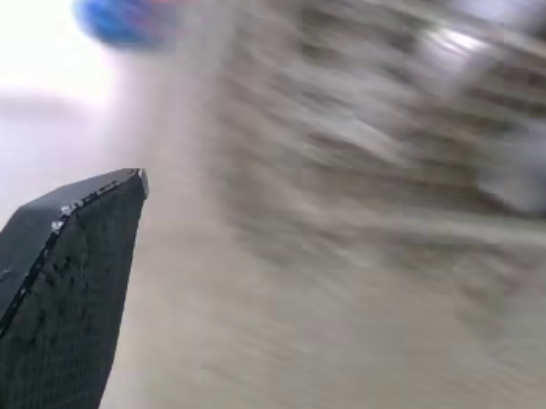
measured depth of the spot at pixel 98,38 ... 42.9 centimeters
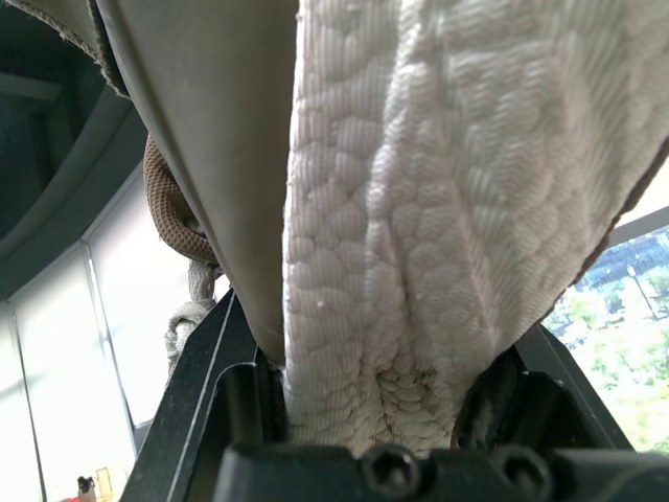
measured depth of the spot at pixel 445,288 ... 5.9 centimeters
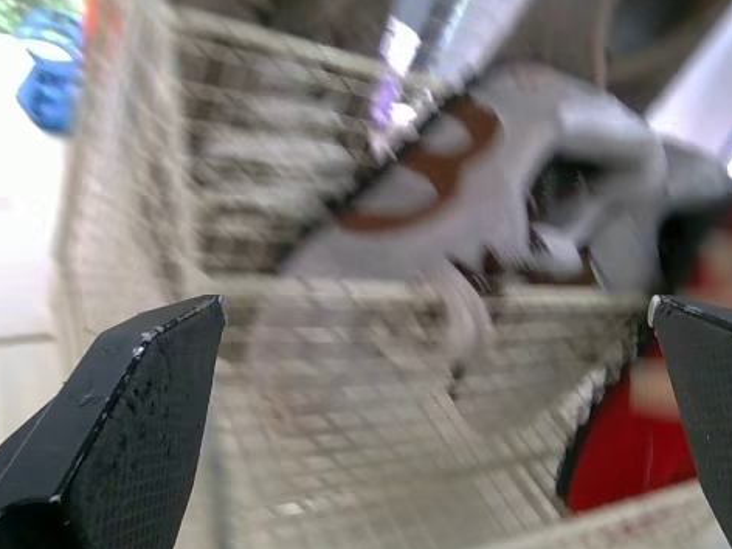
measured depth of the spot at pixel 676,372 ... 9.6 centimeters
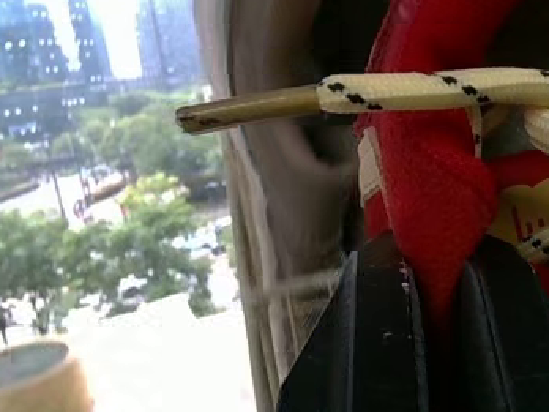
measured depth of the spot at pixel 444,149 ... 7.9 centimeters
